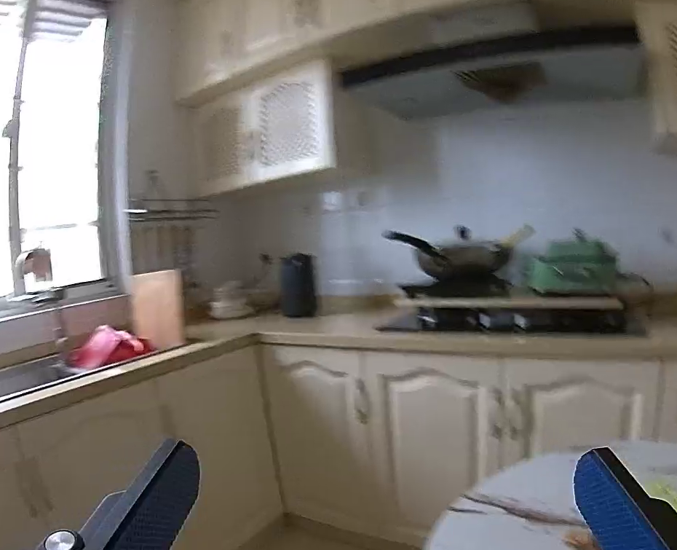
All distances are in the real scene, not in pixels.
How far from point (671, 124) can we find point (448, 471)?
3.964ft

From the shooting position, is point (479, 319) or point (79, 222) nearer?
point (479, 319)

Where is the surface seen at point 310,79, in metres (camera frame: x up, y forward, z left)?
(0.759, 1.708, 0.121)

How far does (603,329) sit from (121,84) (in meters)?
2.066

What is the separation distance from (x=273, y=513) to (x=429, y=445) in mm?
707

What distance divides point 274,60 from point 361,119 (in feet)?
1.429

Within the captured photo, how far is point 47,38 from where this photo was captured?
5.437ft

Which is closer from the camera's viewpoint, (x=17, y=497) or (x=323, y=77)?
(x=17, y=497)

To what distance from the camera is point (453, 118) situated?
172.4cm

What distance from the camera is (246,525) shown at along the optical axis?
4.707 feet

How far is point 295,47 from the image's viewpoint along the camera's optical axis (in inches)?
64.22

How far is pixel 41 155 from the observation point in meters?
1.649

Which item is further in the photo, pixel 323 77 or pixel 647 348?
pixel 323 77

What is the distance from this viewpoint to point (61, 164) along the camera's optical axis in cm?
172.9

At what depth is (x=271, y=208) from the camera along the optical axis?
2210 mm

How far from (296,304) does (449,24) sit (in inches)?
44.69

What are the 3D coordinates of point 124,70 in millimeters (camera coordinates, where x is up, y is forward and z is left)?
(925, 1794, 967)

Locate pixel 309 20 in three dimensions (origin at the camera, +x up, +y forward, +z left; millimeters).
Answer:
(962, 1581, 129)

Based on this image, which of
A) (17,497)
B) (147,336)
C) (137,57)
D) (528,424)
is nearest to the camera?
(17,497)

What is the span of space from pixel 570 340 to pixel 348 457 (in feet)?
2.590

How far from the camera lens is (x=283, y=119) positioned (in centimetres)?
178.6

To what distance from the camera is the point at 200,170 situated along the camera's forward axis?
2050mm

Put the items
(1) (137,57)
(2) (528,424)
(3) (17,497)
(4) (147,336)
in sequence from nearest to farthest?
(3) (17,497)
(2) (528,424)
(4) (147,336)
(1) (137,57)
